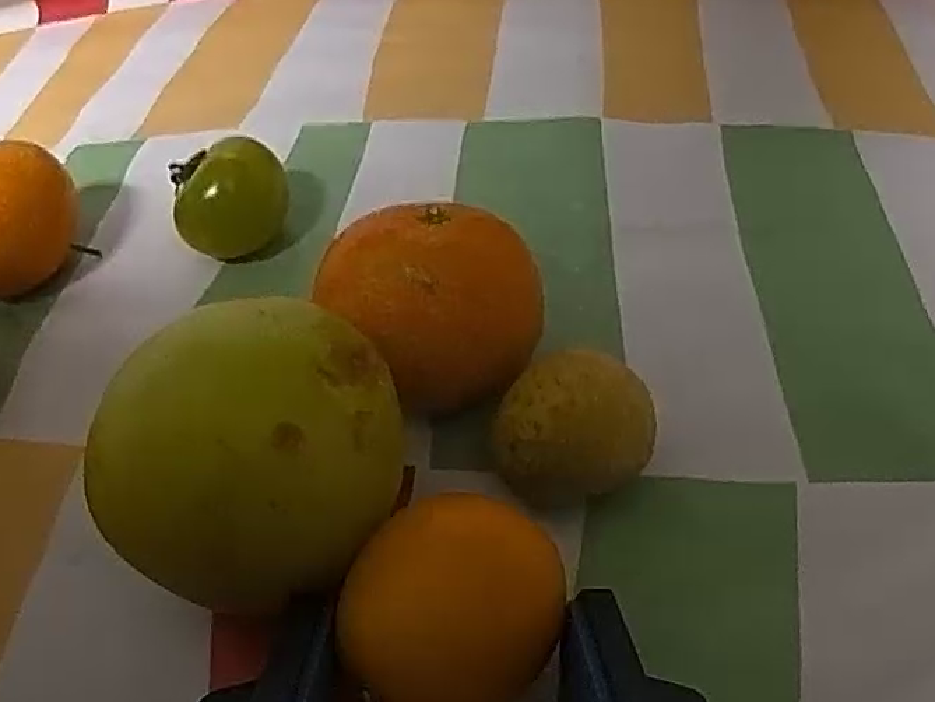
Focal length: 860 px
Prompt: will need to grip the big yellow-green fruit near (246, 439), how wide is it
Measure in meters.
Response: 0.043m

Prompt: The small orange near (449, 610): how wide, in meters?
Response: 0.033m

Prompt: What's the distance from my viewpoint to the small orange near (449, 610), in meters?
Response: 0.109m

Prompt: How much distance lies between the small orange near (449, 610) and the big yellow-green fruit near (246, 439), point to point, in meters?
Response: 0.034m

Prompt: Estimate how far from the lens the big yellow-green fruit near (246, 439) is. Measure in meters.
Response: 0.110m

